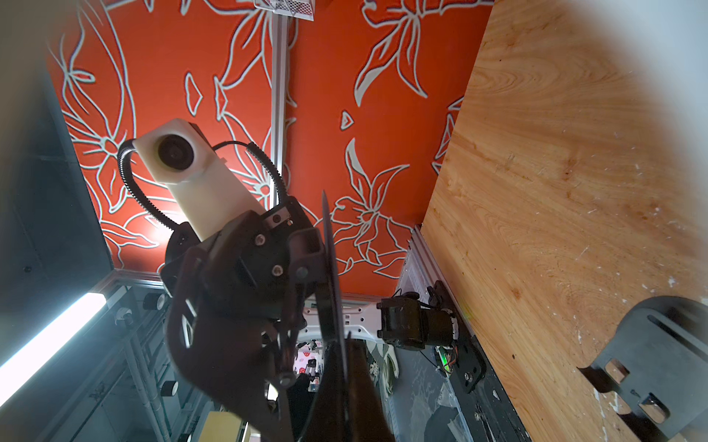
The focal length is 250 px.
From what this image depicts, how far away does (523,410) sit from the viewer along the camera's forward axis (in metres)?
0.32

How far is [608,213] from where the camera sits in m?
0.25

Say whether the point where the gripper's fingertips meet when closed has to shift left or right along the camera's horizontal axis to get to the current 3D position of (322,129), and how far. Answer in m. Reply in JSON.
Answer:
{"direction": "left", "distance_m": 0.061}

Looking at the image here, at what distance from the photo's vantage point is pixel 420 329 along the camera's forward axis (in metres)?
0.46

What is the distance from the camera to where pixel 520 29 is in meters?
0.41

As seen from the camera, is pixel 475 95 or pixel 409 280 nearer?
pixel 475 95

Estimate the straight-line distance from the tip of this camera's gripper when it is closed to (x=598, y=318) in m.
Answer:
0.30

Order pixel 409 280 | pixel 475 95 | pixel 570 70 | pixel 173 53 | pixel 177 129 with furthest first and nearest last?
pixel 409 280 > pixel 173 53 > pixel 475 95 > pixel 570 70 > pixel 177 129

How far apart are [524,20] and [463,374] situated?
1.853 feet

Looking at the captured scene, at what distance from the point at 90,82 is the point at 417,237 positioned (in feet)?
2.90

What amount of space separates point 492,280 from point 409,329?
162mm

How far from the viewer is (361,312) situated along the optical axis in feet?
1.53

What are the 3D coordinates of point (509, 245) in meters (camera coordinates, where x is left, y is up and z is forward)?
(-0.249, -0.042, 0.378)

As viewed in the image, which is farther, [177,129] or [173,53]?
[173,53]

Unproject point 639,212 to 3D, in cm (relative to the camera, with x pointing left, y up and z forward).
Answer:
(-27.0, 0.2, 22.8)

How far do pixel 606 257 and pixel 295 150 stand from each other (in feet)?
1.99

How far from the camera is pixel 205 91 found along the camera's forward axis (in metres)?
0.58

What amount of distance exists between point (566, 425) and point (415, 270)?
0.45 metres

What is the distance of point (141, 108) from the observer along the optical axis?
598 mm

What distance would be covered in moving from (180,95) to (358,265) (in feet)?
2.13

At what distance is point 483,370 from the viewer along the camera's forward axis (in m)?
0.40

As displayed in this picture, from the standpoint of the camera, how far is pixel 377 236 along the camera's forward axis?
2.562 ft

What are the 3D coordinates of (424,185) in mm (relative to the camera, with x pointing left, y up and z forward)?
(-224, 80, 708)

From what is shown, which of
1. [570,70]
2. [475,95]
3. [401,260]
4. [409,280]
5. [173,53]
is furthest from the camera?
[401,260]

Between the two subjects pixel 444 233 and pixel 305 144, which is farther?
pixel 305 144

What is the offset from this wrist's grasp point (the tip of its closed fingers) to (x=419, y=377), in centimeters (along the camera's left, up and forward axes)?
(-18.0, -32.2, 51.4)

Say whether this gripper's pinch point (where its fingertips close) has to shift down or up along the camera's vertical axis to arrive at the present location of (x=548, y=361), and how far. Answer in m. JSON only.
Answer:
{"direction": "down", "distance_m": 0.113}
